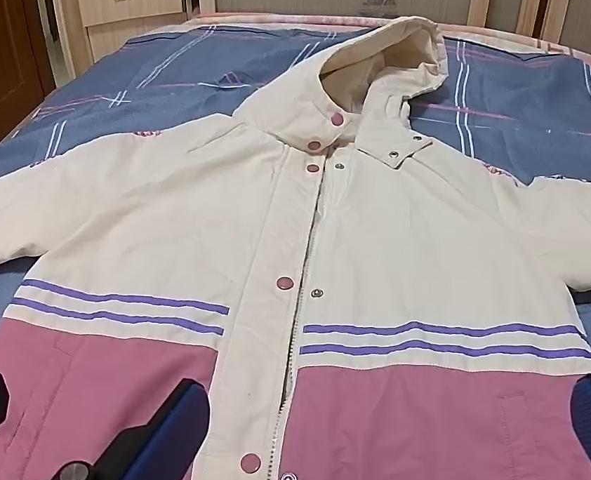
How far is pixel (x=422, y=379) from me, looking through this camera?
28.7 cm

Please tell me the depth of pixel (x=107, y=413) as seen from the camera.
28.6 cm

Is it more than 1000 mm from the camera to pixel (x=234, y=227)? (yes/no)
No

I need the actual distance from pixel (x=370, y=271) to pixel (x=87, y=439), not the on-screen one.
27.6 cm

